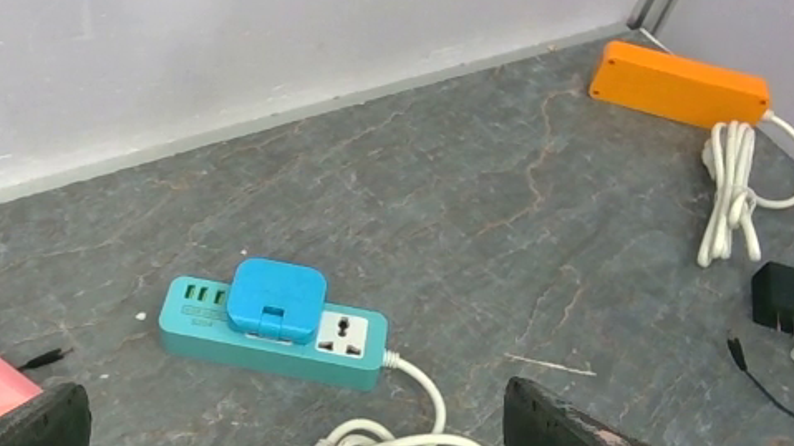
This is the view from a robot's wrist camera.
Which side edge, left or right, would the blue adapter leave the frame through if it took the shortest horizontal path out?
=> Left
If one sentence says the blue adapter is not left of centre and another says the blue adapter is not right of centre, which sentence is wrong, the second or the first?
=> The first
